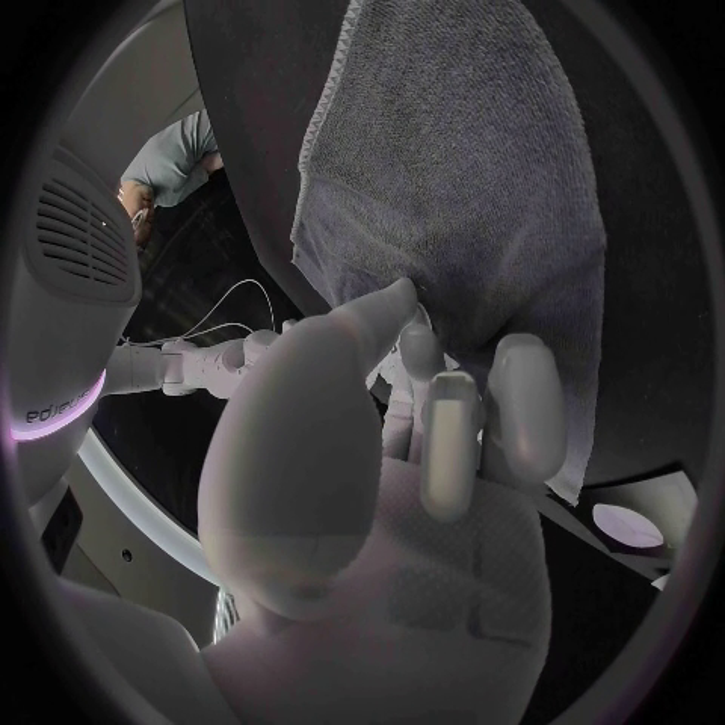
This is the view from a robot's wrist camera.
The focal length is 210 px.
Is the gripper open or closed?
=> The gripper looks mostly closed, with its thumb and a finger close together at the cloth.
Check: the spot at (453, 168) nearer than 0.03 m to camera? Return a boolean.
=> false
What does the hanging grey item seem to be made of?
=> Fabric, like terry cloth
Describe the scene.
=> A pale robotic hand with rounded fingers is at a grey cloth with a stitched edge, over a dark surface. Another pale robot part with a vent and a glowing pinkish-purple strip is on the left. Part of a person in a light-coloured top is visible in the background at the upper left.
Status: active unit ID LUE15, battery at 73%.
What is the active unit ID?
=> The active unit ID is LUE15.
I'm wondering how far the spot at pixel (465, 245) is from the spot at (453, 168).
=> 0.028 m
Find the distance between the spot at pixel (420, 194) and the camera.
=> 0.077 m
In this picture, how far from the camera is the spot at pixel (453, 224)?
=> 0.077 m
